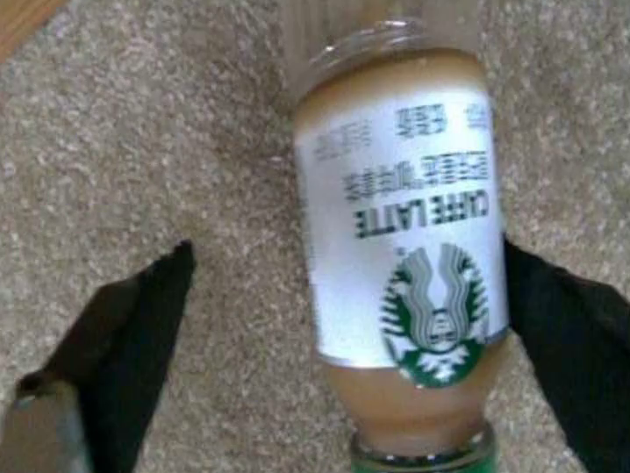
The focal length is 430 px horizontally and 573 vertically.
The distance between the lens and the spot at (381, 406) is 10.4 cm.
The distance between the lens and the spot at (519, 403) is 14.5 cm.
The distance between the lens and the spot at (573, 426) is 9.9 cm.
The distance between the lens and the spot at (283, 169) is 15.2 cm.
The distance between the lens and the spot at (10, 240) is 15.5 cm.
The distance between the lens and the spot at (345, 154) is 10.5 cm.
